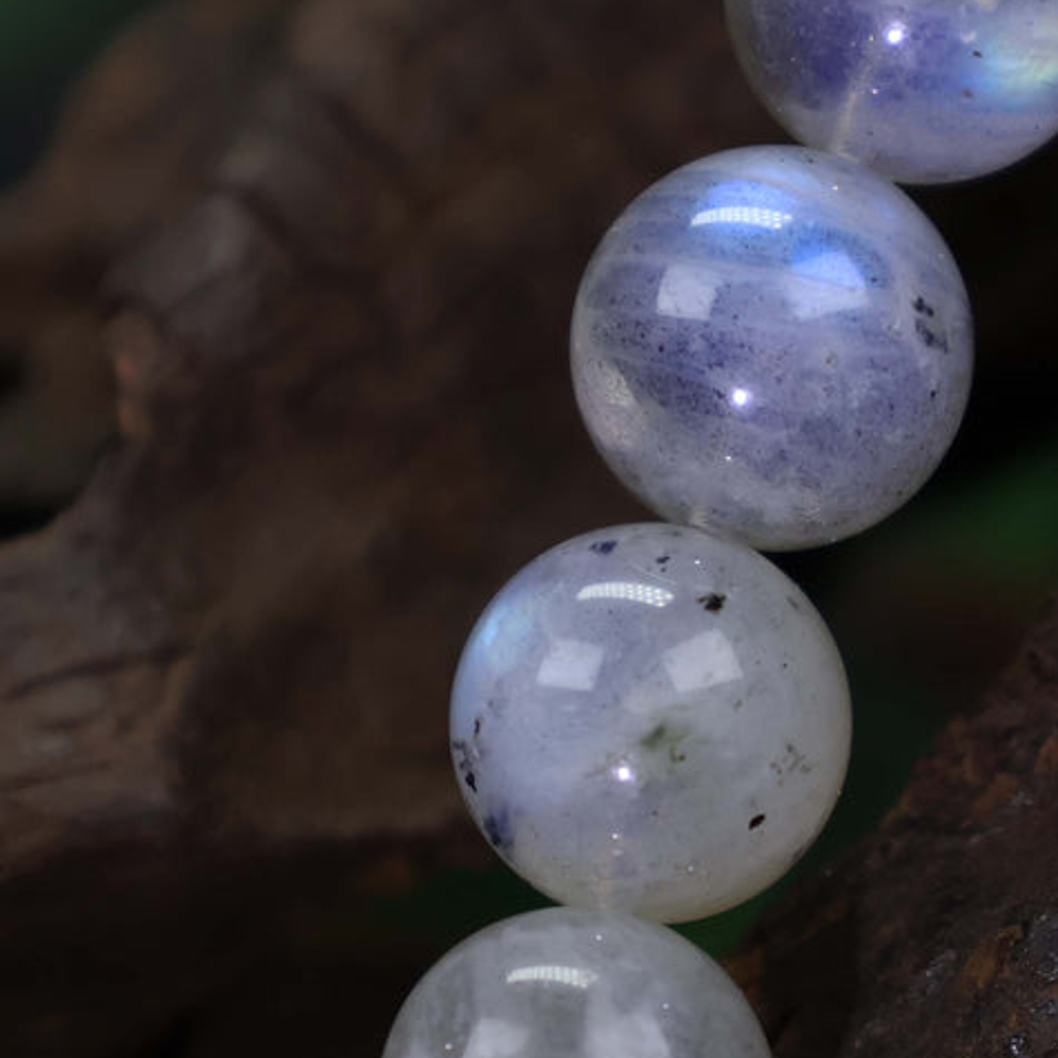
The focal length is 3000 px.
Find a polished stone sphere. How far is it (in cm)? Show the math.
Location: (774, 348)
Edges: (595, 255), (947, 442)
Apparent size = sqrt((947 - 595)^2 + (442 - 255)^2) = 399 px
Actual size ≈ 1.0 cm
Depth = focal length * actual size / apparent size = 3000 * 1.0 / 399 = 7.5 cm
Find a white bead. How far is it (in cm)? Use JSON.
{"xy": [651, 720], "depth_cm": 7.4}
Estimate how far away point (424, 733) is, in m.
0.10
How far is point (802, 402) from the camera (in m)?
0.08
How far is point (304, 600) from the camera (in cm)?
9.3
